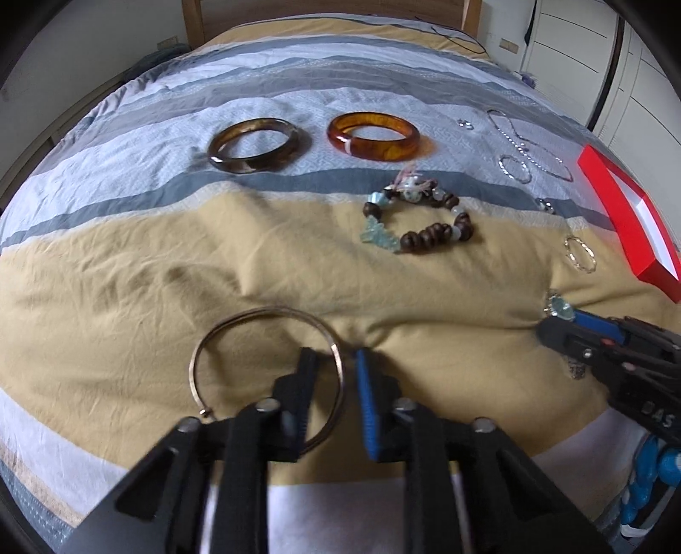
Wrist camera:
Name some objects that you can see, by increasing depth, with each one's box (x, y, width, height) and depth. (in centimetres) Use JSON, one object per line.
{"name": "brown beaded bracelet", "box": [361, 167, 112, 86], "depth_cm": 14.9}
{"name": "silver ring", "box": [535, 198, 21, 17], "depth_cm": 16.4}
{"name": "amber bangle", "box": [208, 118, 94, 56], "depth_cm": 16.9}
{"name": "amber bangle", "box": [327, 112, 94, 50], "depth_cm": 17.8}

